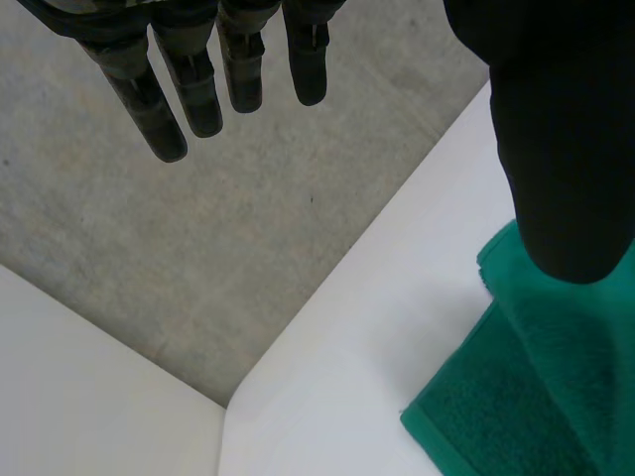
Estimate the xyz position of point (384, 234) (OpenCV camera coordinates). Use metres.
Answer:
(0.094, -0.010, 0.556)

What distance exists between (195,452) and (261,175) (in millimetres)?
391

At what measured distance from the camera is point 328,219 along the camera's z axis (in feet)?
2.04

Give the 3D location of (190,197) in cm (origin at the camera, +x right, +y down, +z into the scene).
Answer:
(-19.1, -6.5, 58.5)

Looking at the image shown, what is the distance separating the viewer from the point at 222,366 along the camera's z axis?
0.64 meters

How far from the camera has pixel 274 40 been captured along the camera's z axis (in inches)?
22.28

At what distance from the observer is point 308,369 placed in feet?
1.55

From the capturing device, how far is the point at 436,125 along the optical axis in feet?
2.04

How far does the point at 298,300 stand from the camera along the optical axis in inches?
25.03

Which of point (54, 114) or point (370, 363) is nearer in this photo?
point (370, 363)

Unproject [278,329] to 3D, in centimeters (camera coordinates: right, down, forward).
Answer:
(-6.6, 14.5, 63.9)

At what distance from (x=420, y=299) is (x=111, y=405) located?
0.39 m

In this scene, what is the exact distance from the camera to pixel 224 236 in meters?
0.60

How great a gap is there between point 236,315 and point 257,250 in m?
0.11

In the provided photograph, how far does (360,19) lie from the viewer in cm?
58.0

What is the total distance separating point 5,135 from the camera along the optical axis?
1.752 feet

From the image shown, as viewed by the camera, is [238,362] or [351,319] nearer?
[351,319]

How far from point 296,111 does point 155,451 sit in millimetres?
488

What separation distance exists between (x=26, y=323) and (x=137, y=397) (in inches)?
6.54

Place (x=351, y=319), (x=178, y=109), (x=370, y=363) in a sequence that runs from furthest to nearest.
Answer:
(x=178, y=109)
(x=351, y=319)
(x=370, y=363)

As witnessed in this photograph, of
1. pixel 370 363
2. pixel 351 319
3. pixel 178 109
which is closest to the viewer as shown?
pixel 370 363

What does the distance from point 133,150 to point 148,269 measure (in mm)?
178

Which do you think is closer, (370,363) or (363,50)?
(370,363)
